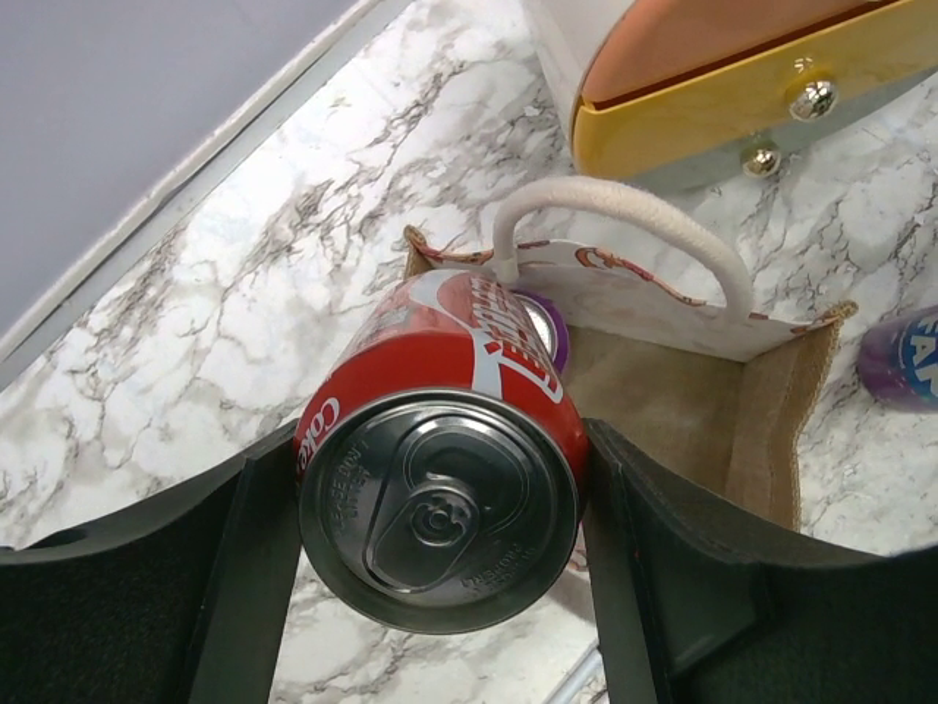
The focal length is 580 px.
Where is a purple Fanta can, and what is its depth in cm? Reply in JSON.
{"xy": [897, 365], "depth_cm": 33.3}
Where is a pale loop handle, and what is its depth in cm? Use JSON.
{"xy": [588, 194], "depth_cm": 17.5}
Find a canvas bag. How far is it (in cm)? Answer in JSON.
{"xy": [711, 387], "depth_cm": 40.0}
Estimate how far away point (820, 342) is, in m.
0.256
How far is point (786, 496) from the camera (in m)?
0.253
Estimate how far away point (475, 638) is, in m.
0.416
